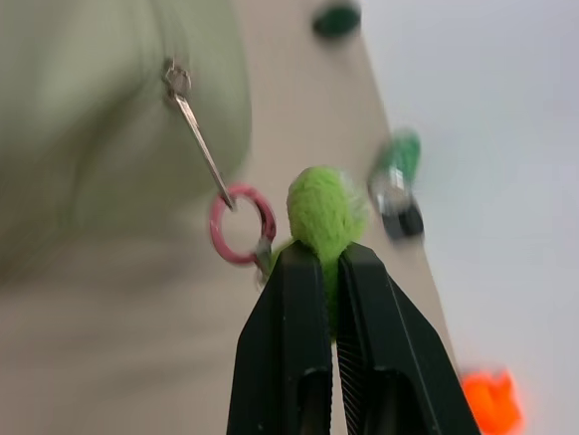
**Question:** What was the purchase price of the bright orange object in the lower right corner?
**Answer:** The price of that object cannot be determined from the photo.

**Question:** Tell me the distance from the camera to the surface at (504, 398). (Unit: inches)
**Answer:** 22.0

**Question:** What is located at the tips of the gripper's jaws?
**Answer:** It is a fuzzy, bright green object resembling a plush or pom-pom.

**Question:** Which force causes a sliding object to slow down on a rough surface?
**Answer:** Friction between the object and the surface causes it to slow down.

**Question:** Is the surface at (410, 132) or is the green plush keychain at pixel (325, 210) the farther one from the camera?
**Answer:** surface at (410, 132)

**Question:** Please report the distance between the lens and the surface at (252, 344). (Unit: inches)
**Answer:** 2.6

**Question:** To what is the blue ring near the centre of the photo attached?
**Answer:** The ring is pink, not blue; it is linked to metal hardware.

